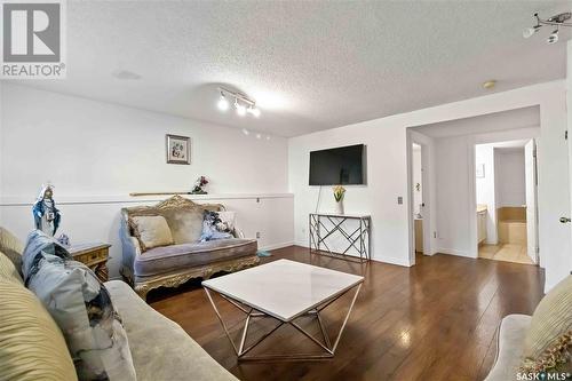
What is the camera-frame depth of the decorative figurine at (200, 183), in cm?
400.0
